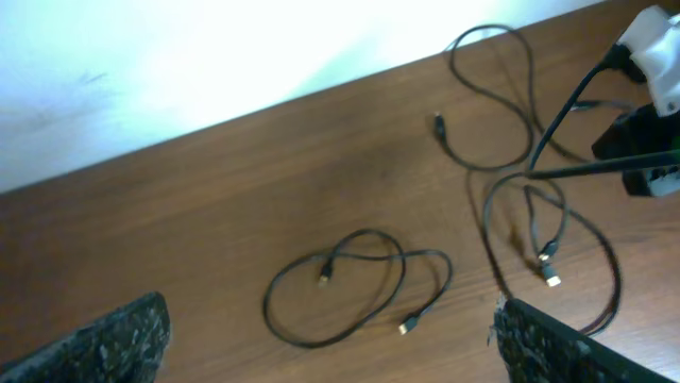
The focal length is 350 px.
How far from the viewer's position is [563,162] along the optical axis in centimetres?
54.3

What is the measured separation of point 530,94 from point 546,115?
0.048m

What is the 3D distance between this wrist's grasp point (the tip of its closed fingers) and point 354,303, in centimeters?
42.2

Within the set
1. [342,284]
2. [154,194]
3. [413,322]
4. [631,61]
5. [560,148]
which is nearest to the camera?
[631,61]

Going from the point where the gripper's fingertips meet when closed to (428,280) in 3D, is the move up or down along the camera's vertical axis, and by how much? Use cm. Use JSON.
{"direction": "down", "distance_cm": 9.4}

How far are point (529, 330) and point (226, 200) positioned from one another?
55.2cm

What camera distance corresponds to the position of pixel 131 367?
0.080 m

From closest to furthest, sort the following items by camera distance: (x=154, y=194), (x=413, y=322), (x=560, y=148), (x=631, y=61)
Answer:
(x=631, y=61), (x=413, y=322), (x=560, y=148), (x=154, y=194)

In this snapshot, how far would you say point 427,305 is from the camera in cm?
48.3

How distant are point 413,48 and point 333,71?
15.1 cm

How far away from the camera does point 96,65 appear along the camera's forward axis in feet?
1.527

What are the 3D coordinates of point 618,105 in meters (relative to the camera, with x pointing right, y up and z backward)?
(0.464, 0.144, -0.569)

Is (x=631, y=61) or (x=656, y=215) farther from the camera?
(x=656, y=215)

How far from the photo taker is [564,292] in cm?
47.3

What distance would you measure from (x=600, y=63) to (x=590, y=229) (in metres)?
0.305

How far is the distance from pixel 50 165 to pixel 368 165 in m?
0.564

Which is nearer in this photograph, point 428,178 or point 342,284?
point 342,284

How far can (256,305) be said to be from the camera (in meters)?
0.510

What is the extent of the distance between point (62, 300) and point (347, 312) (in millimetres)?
458

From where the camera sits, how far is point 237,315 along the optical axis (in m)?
0.508

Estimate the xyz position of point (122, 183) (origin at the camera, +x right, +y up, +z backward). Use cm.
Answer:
(-39.2, 1.5, -61.5)

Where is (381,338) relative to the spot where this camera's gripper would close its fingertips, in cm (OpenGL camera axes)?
(5.8, -16.9, -38.1)

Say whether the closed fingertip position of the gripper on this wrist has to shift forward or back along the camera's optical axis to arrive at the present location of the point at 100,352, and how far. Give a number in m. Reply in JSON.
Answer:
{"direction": "back", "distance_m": 0.028}

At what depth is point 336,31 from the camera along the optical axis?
535mm

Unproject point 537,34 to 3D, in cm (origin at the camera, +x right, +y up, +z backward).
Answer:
(36.9, 29.6, -64.2)

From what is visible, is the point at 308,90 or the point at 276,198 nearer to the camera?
the point at 276,198

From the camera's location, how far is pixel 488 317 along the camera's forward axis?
0.471 m
